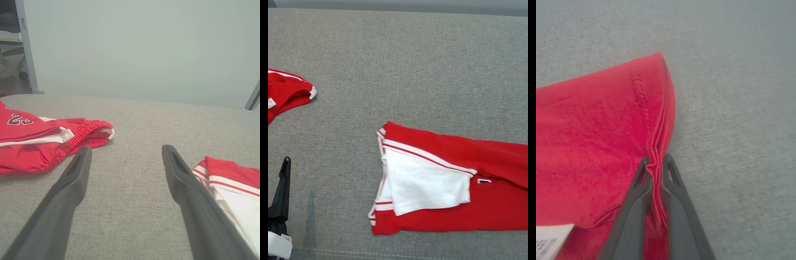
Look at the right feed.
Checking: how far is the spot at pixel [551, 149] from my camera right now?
Its depth is about 11.1 centimeters.
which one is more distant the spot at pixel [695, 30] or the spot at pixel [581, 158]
The spot at pixel [695, 30].
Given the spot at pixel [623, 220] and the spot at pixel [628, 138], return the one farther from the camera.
I think the spot at pixel [628, 138].
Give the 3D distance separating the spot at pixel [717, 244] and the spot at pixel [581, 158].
That's roughly 9.3 centimeters.
